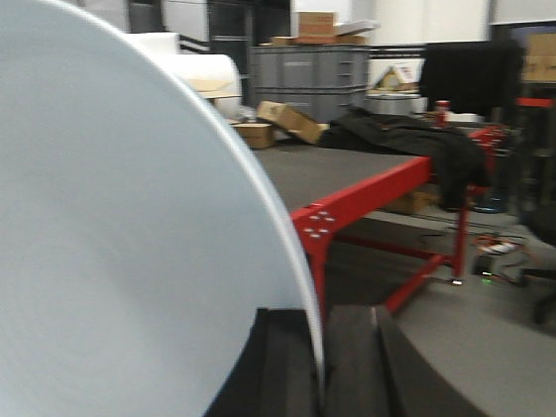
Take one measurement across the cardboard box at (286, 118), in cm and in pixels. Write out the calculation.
True size ≈ 30.6 cm
Opposite edges: (260, 105), (320, 135)
Size in the image = √((320 − 260)² + (135 − 105)²) = 67 px
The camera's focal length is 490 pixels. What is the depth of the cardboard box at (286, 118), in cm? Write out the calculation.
Distance from the camera = focal length × true size ÷ size in the image = 490 × 30.6 ÷ 67 = 223.8 cm
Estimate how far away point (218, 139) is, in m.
0.12
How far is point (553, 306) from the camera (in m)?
2.19
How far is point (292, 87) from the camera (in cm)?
265.9
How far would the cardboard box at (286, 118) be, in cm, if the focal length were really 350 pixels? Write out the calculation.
Distance from the camera = focal length × true size ÷ size in the image = 350 × 30.6 ÷ 67 = 159.9 cm
